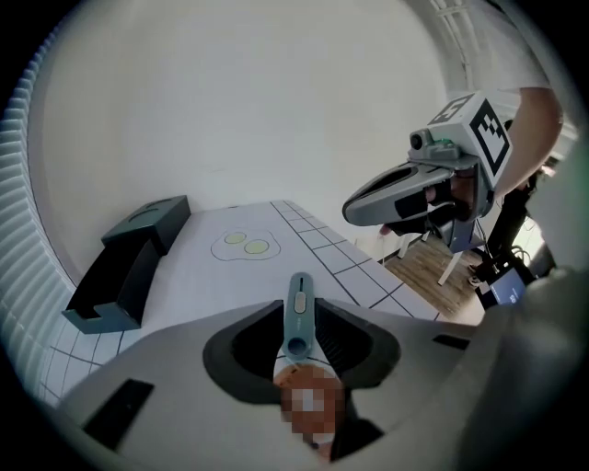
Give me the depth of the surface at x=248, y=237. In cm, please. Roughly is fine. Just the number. 28
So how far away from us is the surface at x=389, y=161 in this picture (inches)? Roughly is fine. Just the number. 26
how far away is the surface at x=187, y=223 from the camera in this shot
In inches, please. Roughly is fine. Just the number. 13
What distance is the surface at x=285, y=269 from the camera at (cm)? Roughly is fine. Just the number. 21
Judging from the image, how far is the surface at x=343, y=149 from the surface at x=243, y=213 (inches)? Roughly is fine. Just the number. 19
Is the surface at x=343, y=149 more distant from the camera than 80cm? Nope
